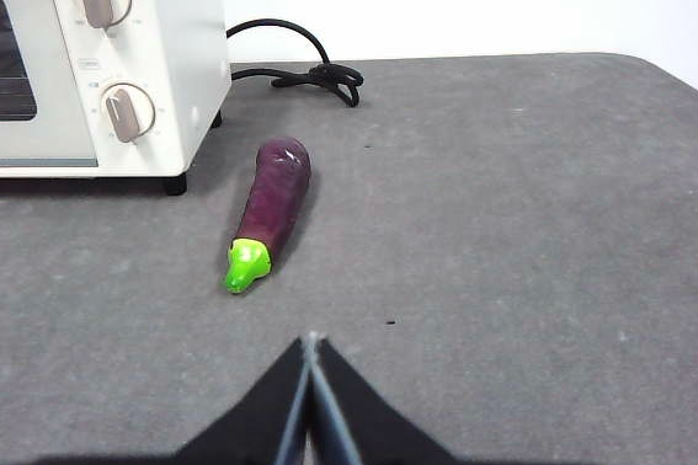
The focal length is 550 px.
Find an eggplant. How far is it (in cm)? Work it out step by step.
Pixel: (278, 188)
Endpoints: (246, 210), (294, 224)
Size in the image = sqrt((294 - 246)^2 + (224 - 210)^2) = 50 px
True size ≈ 3.5 cm
Distance = focal length * true size / size in the image = 550 * 3.5 / 50 = 38.5 cm
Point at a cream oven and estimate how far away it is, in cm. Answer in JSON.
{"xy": [65, 63], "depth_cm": 37.1}
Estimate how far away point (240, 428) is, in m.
0.09
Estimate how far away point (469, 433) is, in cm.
25.4
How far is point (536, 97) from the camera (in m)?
0.62
